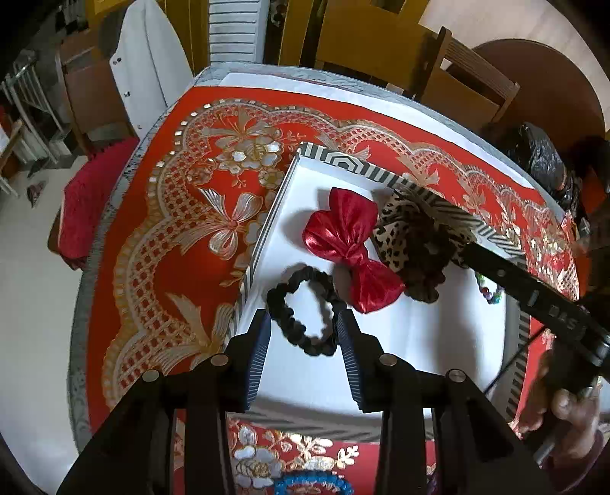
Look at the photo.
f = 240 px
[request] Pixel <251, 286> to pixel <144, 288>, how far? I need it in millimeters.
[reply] 96 mm
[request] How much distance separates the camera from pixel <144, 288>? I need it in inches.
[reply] 6.4 in
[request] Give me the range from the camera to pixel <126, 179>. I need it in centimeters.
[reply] 19.1 cm
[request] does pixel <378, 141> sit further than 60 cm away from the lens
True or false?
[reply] false
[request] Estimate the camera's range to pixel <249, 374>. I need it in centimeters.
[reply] 7.5 cm
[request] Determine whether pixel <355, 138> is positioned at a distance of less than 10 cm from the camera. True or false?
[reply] false
